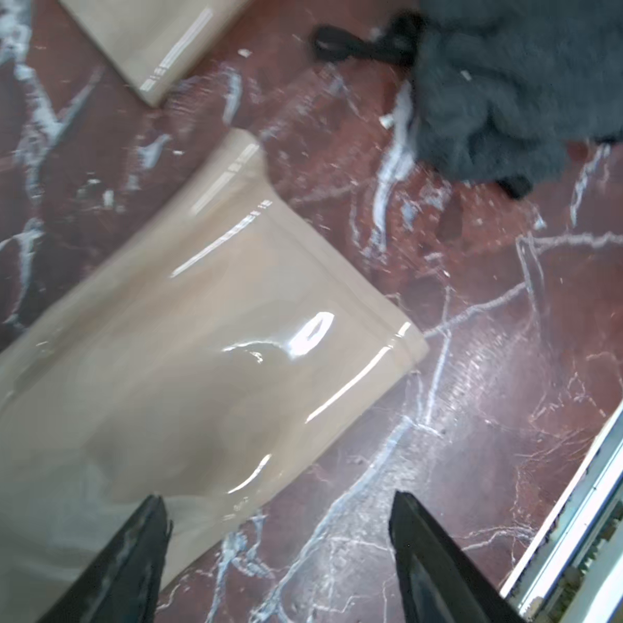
fingers -> the charcoal fleece cloth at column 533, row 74: lateral, vertical, depth?
A. left by 11 cm; down by 11 cm; forward by 12 cm
B. left by 11 cm; up by 11 cm; forward by 12 cm
C. right by 11 cm; down by 11 cm; forward by 12 cm
D. right by 11 cm; up by 11 cm; forward by 12 cm
D
